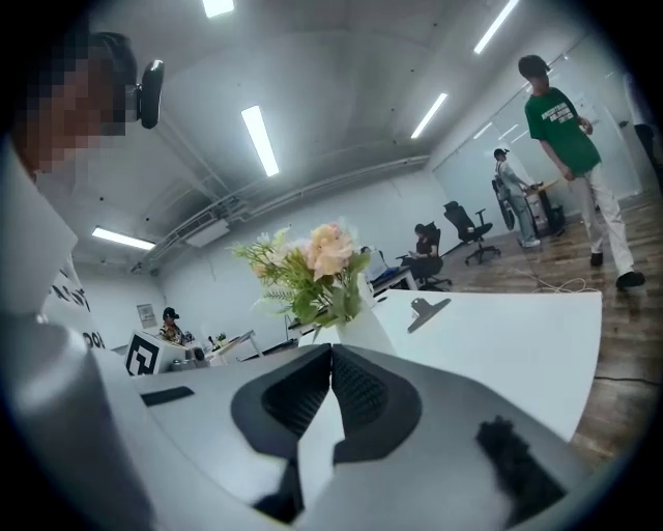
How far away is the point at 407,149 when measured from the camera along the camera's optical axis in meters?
3.865

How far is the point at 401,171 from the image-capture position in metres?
3.967

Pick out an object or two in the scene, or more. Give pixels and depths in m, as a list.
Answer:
- flowers [310,269]: 0.200 m

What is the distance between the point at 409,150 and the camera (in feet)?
12.674

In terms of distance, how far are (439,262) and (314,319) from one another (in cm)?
251.1

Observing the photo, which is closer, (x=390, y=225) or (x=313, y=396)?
(x=313, y=396)

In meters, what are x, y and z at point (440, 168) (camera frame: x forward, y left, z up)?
(3.582, -3.109, 2.804)

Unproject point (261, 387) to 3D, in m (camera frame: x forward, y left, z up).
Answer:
(0.072, 0.041, -0.070)

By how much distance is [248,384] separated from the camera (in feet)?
0.242

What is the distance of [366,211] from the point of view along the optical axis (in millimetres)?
3688

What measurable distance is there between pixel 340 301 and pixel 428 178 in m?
5.486

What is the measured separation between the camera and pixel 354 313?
0.704 feet

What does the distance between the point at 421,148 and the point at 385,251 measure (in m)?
3.616

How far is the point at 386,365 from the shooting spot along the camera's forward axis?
0.080m

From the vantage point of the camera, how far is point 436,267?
2.140 m

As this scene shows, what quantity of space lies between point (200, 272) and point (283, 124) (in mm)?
3711

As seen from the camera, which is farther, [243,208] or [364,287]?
[243,208]

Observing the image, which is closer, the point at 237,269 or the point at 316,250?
the point at 316,250
